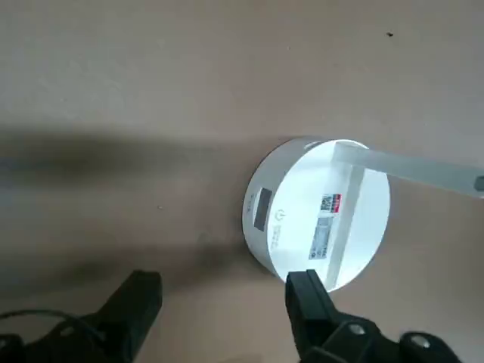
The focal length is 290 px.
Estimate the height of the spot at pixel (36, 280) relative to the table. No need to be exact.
0.00 m.
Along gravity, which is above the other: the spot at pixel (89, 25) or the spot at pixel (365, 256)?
The spot at pixel (365, 256).
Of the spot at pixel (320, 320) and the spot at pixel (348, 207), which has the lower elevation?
The spot at pixel (348, 207).
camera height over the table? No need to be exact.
0.19 m.
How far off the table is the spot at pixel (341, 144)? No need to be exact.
0.04 m.
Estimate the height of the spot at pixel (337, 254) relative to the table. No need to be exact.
0.03 m.
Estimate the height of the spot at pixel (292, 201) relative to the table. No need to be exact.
0.04 m.
